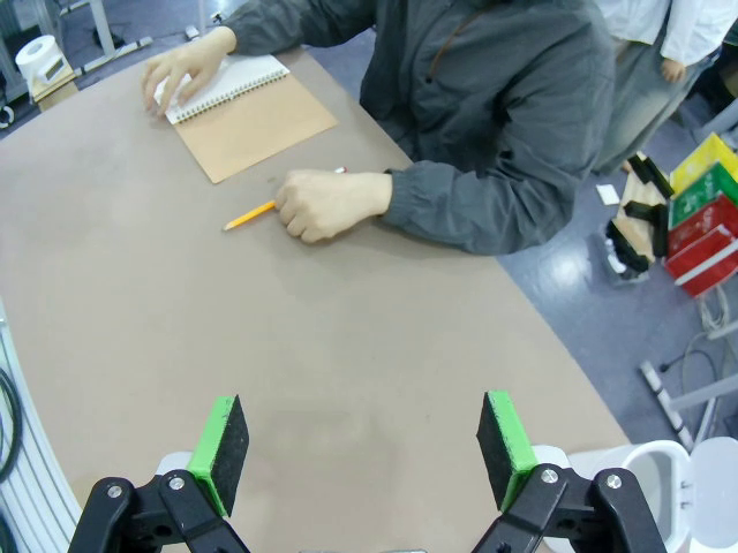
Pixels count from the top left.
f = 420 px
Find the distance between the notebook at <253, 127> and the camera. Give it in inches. Looks like 22.0 in.
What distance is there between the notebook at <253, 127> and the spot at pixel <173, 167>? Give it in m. Roughly 0.129 m in a straight line.
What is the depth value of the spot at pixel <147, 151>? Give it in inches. Approximately 20.4 in.
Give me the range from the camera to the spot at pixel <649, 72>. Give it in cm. Roughly 124.4 cm from the viewpoint.
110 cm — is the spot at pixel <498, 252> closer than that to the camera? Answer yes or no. Yes.
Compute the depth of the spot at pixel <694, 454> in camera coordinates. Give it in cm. Maybe 31.8 cm.
